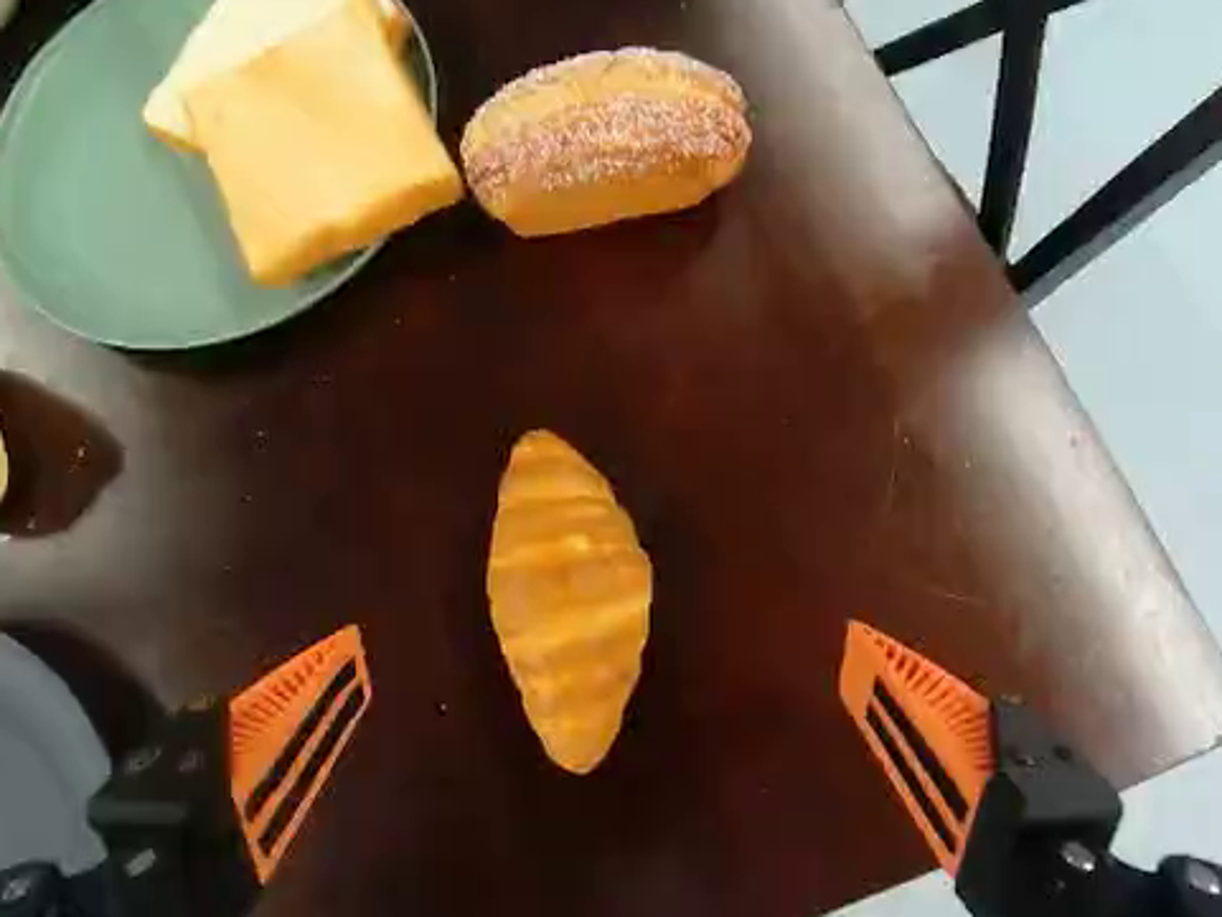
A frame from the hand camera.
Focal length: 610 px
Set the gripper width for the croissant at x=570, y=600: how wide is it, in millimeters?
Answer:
Something like 65 millimeters.
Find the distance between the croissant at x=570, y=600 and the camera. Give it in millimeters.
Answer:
The croissant at x=570, y=600 sits about 233 millimeters away.
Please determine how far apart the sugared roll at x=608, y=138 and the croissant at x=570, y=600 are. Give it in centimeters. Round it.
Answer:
20 centimeters or so.
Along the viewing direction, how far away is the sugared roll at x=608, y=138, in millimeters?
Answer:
262 millimeters.
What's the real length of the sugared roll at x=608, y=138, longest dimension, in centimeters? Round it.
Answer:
close to 13 centimeters
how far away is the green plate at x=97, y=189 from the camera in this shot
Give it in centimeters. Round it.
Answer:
Depth: 32 centimeters.
